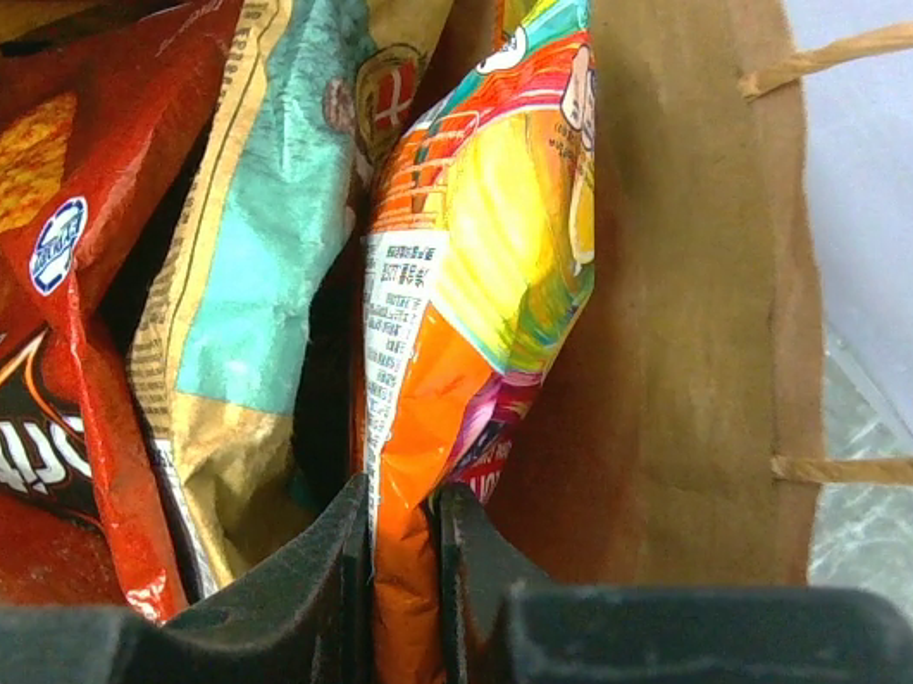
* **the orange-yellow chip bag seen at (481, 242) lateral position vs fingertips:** Right 0.9 cm.
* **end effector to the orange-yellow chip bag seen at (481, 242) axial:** 0.6 cm.
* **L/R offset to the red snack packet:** Left 12.8 cm.
